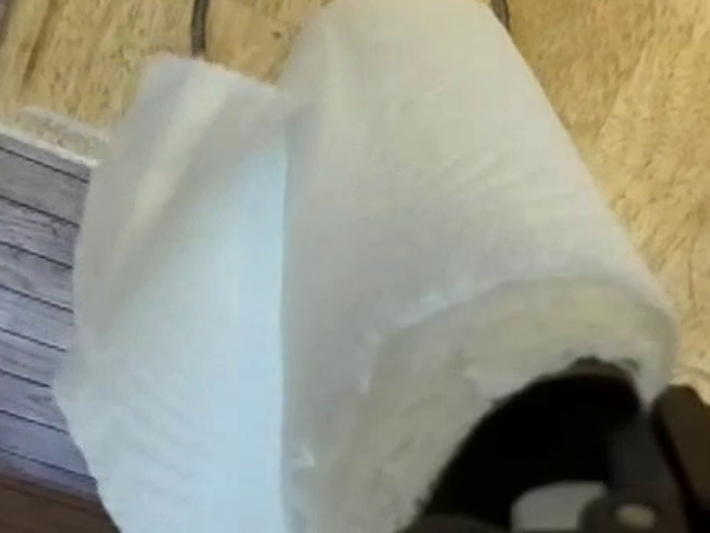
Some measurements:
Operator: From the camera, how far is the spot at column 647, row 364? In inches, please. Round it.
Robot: About 6 inches.
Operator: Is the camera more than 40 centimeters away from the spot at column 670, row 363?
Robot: No.
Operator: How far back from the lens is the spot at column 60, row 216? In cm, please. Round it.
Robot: About 148 centimeters.
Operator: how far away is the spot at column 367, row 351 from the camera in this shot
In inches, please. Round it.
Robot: About 6 inches.
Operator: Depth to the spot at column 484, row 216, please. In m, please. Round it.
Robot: About 0.17 meters.
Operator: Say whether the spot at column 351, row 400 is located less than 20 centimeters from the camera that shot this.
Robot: Yes.
